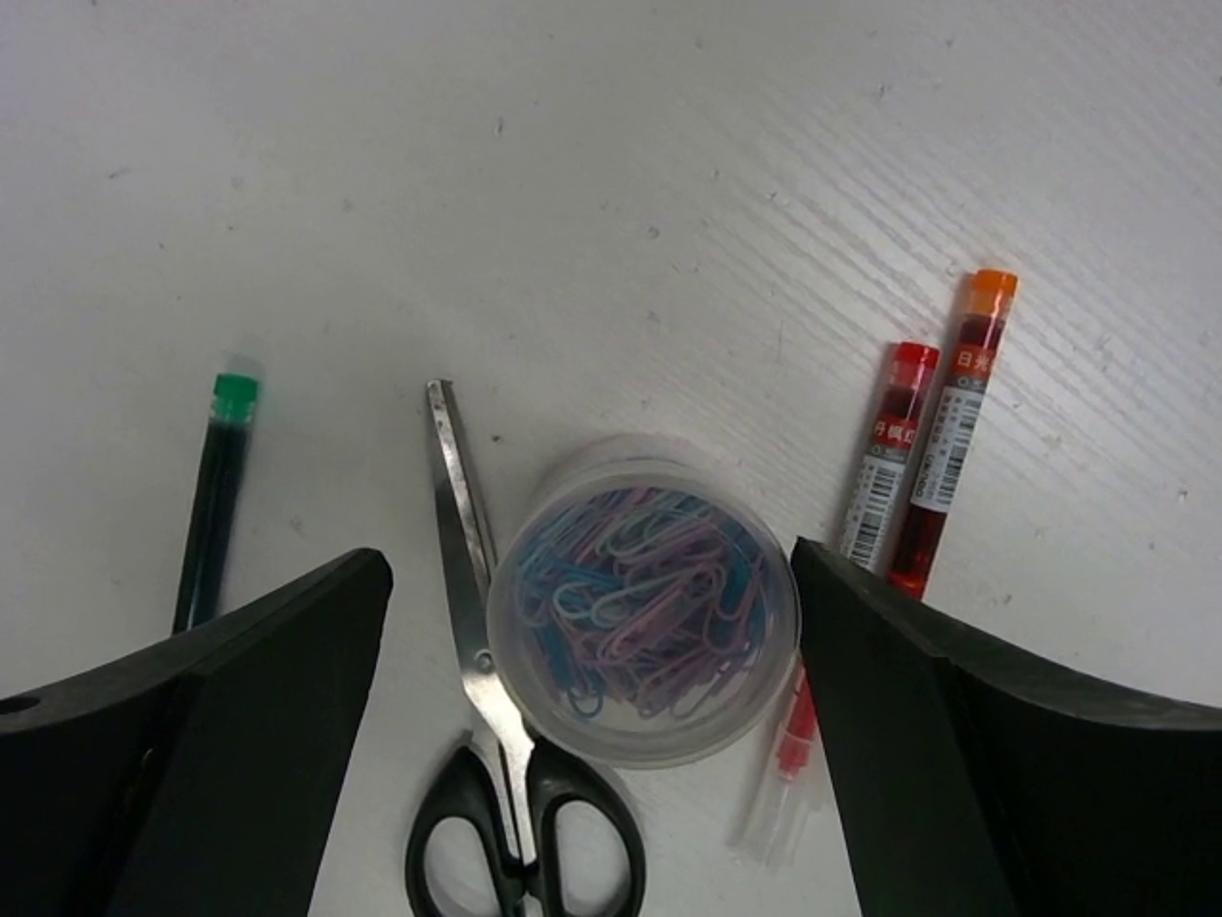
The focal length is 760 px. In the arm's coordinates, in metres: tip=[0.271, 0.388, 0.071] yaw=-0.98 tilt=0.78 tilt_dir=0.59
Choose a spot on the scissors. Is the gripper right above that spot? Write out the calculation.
Scissors: at (506, 782)
Where the gripper would land: (588, 561)
Error right in the image ≈ -0.025 m
Error up in the image ≈ -0.069 m
Image right, in the arm's axes = (cos(yaw), sin(yaw)) = (cos(-0.98), sin(-0.98)) = (0.557, -0.830)
Image up, in the arm's axes = (-sin(yaw), cos(yaw)) = (0.830, 0.557)
Move = error right × image right + error up × image up = -0.025 × (0.557, -0.830) + (-0.069) × (0.830, 0.557) = (-0.071, -0.018) m
New position = tip + move = (0.271, 0.388) + (-0.071, -0.018) = (0.200, 0.370) m
Distance to move = √((-0.071)² + (-0.018)²) = 0.073 m
Lined up (within 0.02 m)? 0.073 ≥ 0.02, so no
